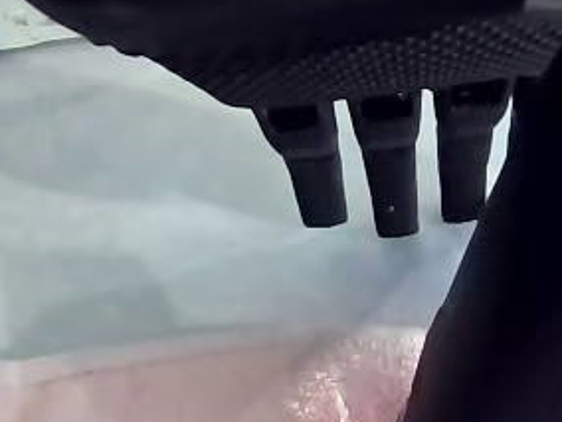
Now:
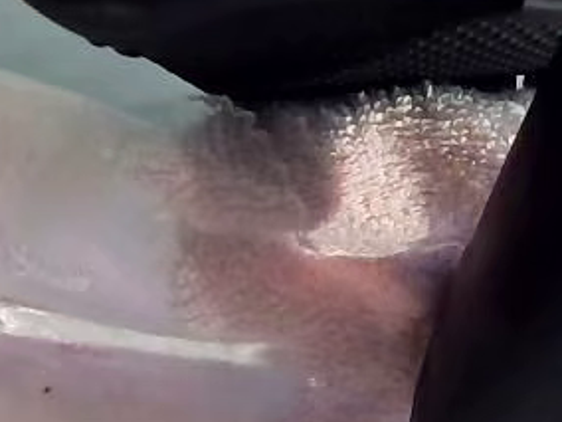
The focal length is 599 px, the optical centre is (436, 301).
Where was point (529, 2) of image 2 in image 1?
on the gripper
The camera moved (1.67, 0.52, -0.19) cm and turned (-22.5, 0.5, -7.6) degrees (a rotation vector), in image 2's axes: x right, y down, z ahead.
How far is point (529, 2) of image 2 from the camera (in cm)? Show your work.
In image 1: it moves with the camera, so can't triangulate
Depth by eye ~ 5.8 cm
